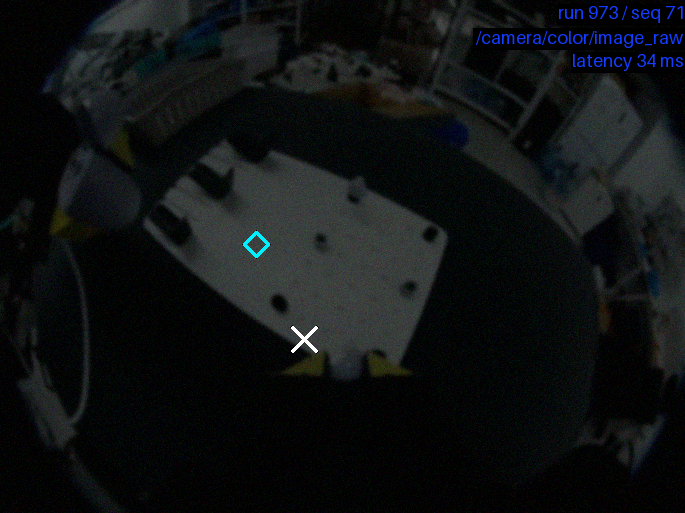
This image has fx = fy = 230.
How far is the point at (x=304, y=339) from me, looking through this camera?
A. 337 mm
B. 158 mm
B
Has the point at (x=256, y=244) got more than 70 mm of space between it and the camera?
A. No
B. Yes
B
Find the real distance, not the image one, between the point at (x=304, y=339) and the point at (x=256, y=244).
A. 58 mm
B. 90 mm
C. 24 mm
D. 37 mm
B
